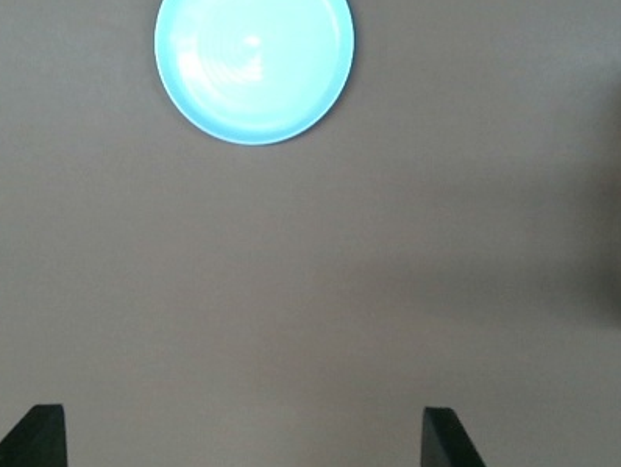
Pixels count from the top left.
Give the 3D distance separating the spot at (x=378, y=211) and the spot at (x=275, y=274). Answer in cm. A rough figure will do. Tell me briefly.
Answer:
The real-world distance between the spot at (x=378, y=211) and the spot at (x=275, y=274) is approximately 12 centimetres.
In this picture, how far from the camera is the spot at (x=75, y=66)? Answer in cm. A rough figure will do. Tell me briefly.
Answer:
The spot at (x=75, y=66) lies at roughly 57 centimetres from the camera.
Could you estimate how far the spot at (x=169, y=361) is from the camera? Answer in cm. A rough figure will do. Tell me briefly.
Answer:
In this image, the depth of the spot at (x=169, y=361) is roughly 63 centimetres.
